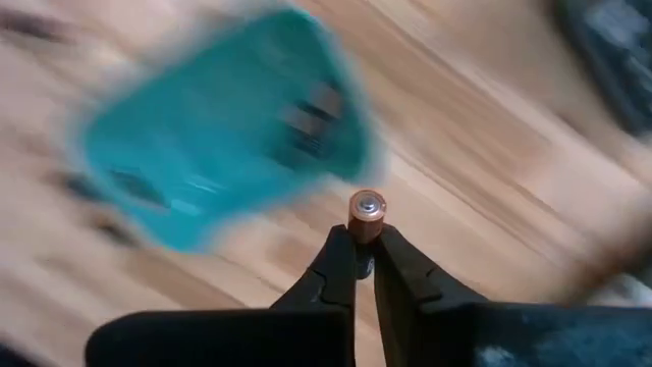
Prompt: What distance separates the teal tray seen at x=225, y=121 from the camera?
A: 6.0 cm
B: 11.8 cm
C: 23.4 cm
Response: C

Prompt: For a two-finger grasp, how wide is the teal tray seen at x=225, y=121?
A: 105.1 cm
B: 24.7 cm
C: 11.9 cm
D: 50.9 cm
Response: C

Prompt: How far away from the viewer does the silvery cap seen at x=368, y=208 sit?
A: 17.3 cm
B: 8.9 cm
Response: B

